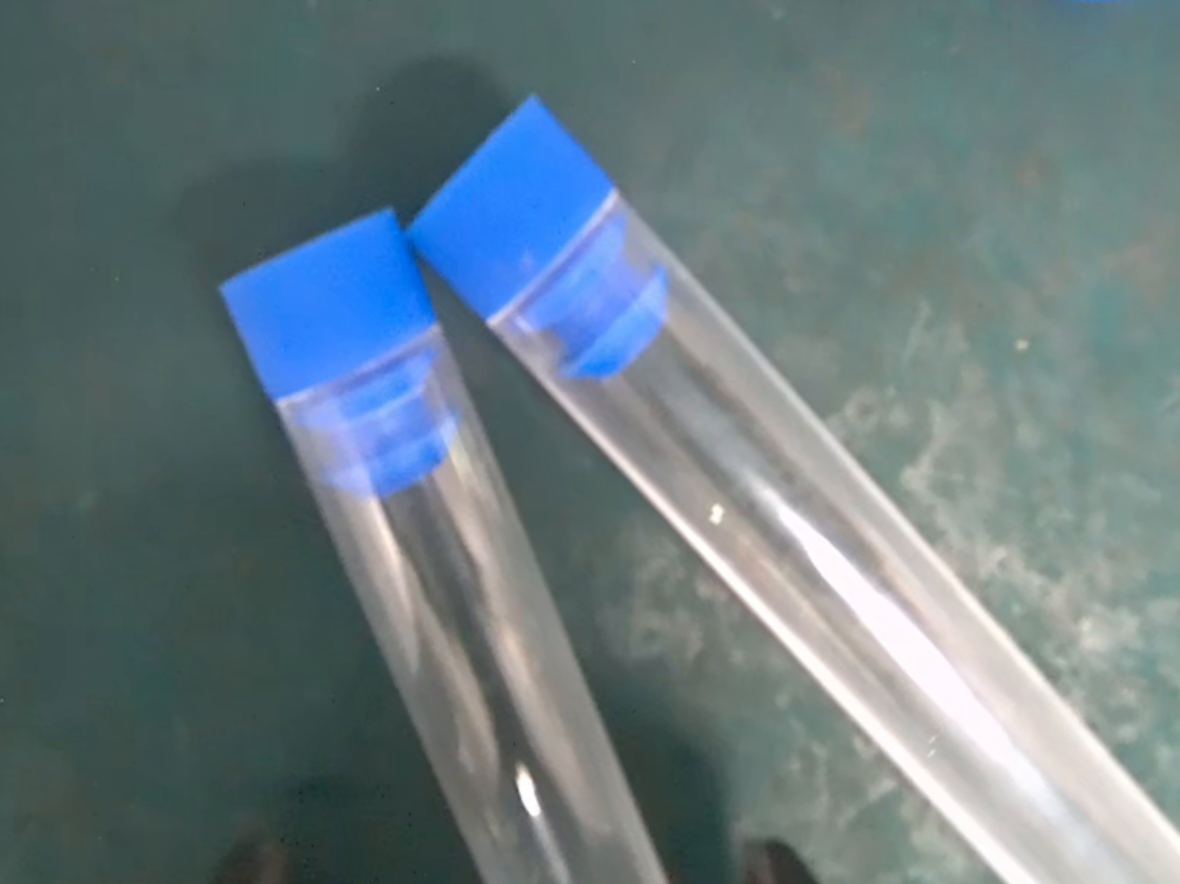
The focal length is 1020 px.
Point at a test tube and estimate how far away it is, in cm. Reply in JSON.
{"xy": [326, 308], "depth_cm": 8.5}
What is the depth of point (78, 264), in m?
0.088
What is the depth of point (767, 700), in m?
0.097
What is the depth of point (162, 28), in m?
0.087
